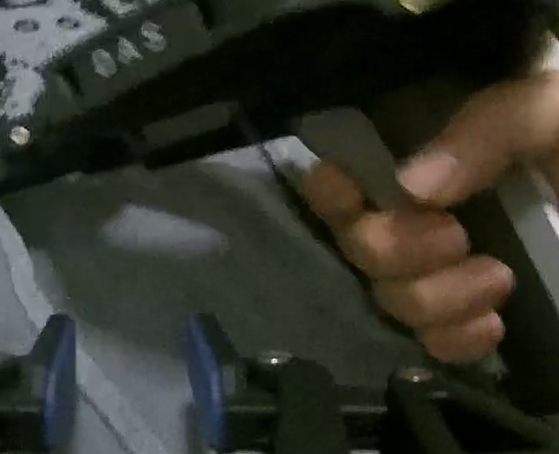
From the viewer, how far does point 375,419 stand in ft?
0.334

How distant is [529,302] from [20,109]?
19.6cm

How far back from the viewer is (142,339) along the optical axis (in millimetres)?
193

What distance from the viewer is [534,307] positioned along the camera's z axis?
0.164m

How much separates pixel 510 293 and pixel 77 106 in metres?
0.120

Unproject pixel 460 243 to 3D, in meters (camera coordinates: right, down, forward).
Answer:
(0.047, 0.005, 0.164)

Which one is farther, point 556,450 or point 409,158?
point 409,158

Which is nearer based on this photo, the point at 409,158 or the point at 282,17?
the point at 282,17

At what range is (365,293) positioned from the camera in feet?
0.796

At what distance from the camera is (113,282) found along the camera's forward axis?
203 millimetres

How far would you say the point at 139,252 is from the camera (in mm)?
215

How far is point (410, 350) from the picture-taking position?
9.12 inches

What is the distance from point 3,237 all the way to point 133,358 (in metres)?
0.055

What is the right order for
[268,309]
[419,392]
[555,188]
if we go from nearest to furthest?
[419,392] < [555,188] < [268,309]

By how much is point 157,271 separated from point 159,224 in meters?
0.020

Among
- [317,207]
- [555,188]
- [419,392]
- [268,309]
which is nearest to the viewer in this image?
[419,392]

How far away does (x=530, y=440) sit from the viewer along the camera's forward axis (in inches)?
3.23

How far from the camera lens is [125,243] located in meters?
0.214

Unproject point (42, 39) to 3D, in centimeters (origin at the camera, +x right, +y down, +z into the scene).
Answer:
(-10.7, -8.7, 27.7)

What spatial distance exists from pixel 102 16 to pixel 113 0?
23 millimetres

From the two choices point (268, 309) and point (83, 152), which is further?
point (268, 309)

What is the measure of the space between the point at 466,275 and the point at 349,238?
36mm

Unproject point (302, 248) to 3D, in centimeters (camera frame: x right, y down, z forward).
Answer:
(0.9, 0.8, 24.5)
